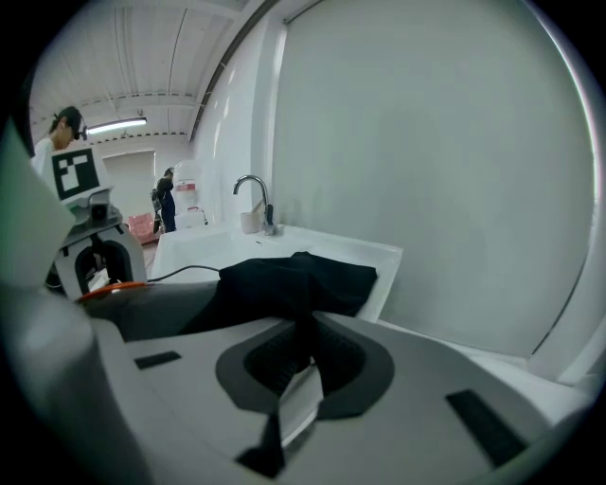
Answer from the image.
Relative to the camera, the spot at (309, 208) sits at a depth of 27.9 in.
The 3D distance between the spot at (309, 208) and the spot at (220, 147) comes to 46.2 in.
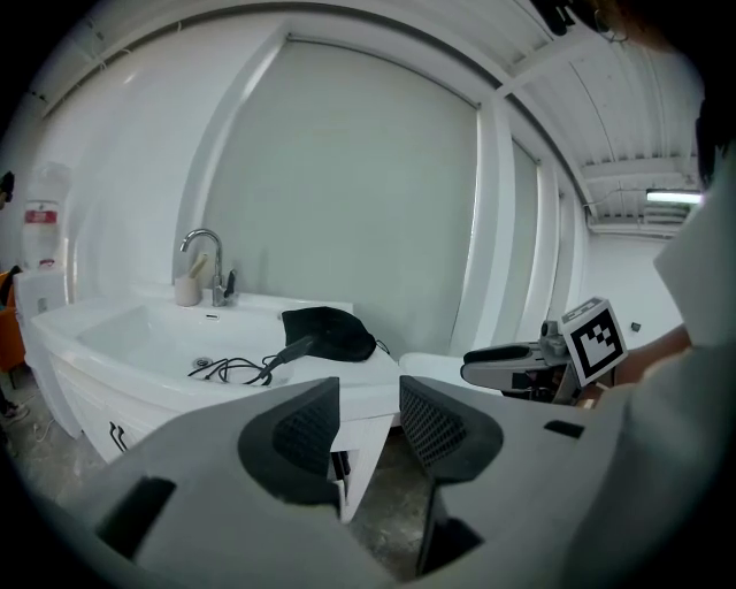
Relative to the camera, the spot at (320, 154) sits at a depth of 28.1 in.
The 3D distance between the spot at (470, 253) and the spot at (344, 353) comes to 44.8 in.
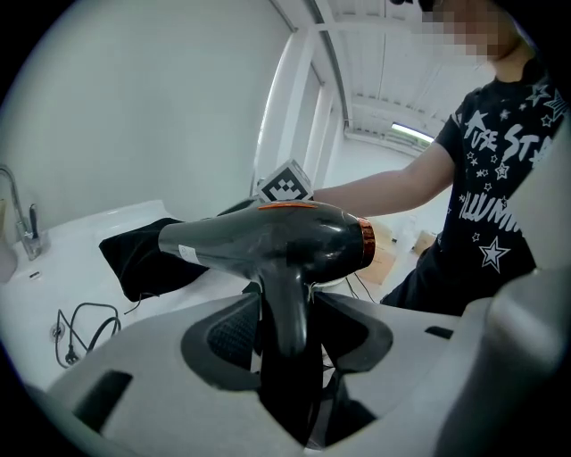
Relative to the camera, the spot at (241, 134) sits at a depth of 32.9 in.
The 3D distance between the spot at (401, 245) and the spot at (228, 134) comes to 163.0 in.
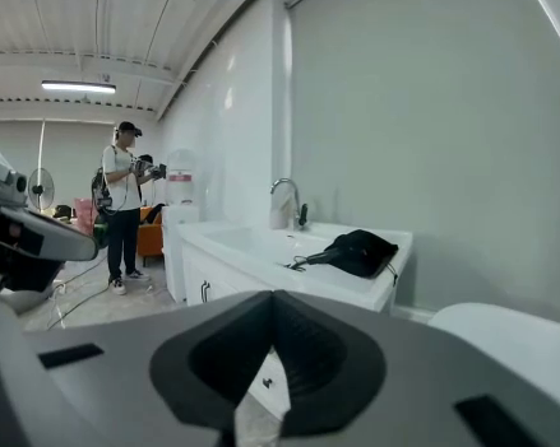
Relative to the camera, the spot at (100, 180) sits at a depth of 53.8 in.
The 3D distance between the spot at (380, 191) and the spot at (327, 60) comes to 34.7 in.
